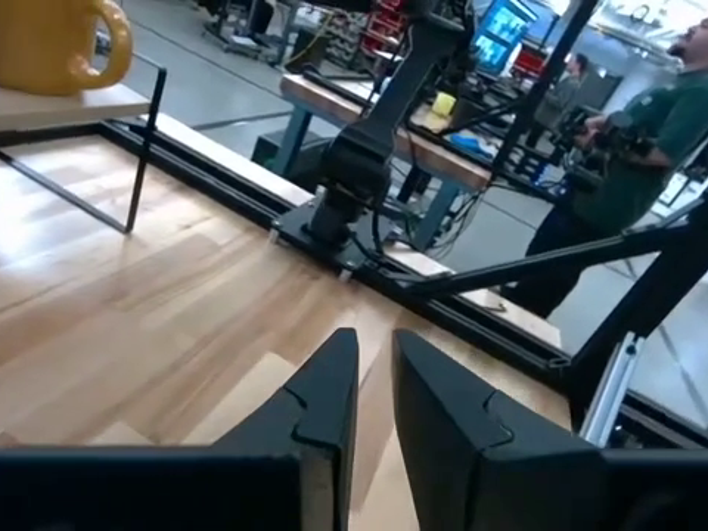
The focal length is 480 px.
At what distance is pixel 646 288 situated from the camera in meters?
0.525

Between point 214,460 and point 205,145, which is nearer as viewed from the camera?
point 214,460

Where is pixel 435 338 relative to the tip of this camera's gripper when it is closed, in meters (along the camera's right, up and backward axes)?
(0.094, -0.070, -0.481)

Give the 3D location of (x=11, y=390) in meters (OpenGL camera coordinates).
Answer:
(-0.229, -0.083, -0.308)

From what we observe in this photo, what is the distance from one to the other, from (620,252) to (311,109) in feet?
4.417

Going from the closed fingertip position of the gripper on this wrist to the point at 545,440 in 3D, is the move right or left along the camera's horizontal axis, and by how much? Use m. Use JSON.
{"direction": "right", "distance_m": 0.018}

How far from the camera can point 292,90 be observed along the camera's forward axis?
167.9cm

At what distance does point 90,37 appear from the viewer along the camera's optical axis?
0.364m

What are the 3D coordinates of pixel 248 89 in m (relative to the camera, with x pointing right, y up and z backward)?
(-0.955, 1.592, -4.294)

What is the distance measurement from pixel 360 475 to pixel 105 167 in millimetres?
504

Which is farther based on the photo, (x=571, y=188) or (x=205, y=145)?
(x=571, y=188)

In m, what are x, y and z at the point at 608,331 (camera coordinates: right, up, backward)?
(0.293, -0.076, -0.557)

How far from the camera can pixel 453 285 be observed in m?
0.599

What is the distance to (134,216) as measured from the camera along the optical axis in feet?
1.666

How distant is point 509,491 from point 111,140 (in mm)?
761

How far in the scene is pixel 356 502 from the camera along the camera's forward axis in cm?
34.6

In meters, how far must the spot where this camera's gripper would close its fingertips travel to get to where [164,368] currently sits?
0.317

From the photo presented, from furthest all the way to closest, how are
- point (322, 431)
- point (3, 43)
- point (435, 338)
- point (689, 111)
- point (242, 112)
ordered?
point (242, 112) → point (689, 111) → point (435, 338) → point (3, 43) → point (322, 431)

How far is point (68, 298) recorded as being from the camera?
0.398m

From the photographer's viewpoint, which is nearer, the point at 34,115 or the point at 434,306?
the point at 34,115

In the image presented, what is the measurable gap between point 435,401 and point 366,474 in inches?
13.02

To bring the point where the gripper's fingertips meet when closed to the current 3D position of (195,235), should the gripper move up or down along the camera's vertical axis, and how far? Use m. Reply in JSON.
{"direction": "up", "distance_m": 0.056}

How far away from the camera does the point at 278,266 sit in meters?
0.583

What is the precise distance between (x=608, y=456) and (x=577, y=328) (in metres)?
2.772

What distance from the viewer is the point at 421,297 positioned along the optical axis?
0.616 meters

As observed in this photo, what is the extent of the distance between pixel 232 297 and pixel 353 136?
0.823ft

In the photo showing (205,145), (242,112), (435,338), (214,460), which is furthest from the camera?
(242,112)
